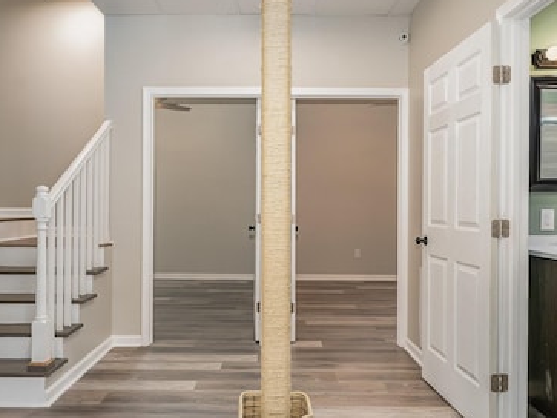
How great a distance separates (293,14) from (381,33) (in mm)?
731

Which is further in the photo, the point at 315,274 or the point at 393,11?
the point at 315,274

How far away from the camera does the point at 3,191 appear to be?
18.3ft

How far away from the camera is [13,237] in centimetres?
480

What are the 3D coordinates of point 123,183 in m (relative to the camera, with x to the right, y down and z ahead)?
(-1.26, -0.21, 4.49)

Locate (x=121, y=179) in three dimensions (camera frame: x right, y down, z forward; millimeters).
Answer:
(-1272, -243, 4490)

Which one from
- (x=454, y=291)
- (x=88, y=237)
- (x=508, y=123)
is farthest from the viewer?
(x=88, y=237)

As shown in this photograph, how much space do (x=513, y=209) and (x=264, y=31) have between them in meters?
1.44

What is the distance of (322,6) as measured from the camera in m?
4.30

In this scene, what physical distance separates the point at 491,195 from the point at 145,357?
109 inches

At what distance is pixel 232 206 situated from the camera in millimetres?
8493

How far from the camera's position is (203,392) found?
11.2 ft

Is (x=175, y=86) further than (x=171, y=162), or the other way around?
(x=171, y=162)

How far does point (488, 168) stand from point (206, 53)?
261cm

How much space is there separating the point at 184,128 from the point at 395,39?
4.68 metres

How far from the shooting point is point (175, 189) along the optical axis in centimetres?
853

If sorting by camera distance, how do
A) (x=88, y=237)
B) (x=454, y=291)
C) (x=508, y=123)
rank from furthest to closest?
(x=88, y=237), (x=454, y=291), (x=508, y=123)

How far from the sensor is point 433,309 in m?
3.52

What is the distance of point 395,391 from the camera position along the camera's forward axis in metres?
3.49

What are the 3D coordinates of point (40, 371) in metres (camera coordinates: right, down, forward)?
(-1.34, 0.91, 3.11)

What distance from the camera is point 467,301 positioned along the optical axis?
2992mm

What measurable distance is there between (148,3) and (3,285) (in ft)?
7.63

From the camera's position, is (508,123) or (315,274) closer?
(508,123)
